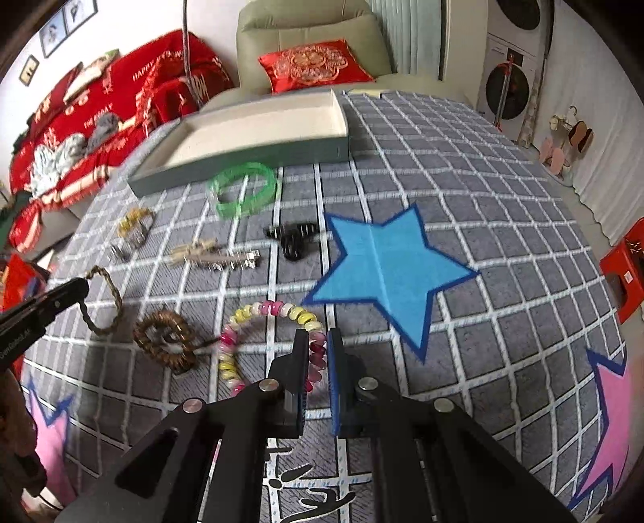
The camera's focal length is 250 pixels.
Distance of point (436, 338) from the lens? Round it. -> approx. 14 cm
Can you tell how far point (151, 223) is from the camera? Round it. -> approx. 23 cm
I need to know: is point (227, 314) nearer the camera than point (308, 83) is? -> yes
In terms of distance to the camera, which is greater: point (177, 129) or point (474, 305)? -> point (177, 129)
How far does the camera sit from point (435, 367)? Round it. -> approx. 13 cm
